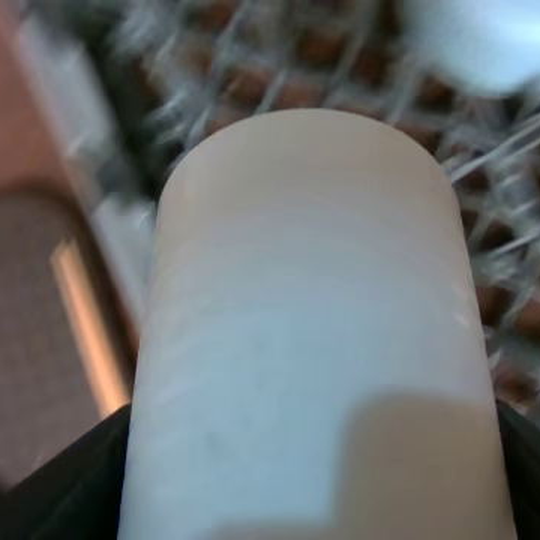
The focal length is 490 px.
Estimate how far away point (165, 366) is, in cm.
7.7
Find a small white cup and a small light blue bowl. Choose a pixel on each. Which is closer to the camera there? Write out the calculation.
Small white cup: at (308, 330), depth: about 7.1 cm
Small light blue bowl: at (510, 32), depth: about 22.2 cm
Depths: 7.1 < 22.2
Answer: small white cup
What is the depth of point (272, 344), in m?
0.071
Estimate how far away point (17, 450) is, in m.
0.343
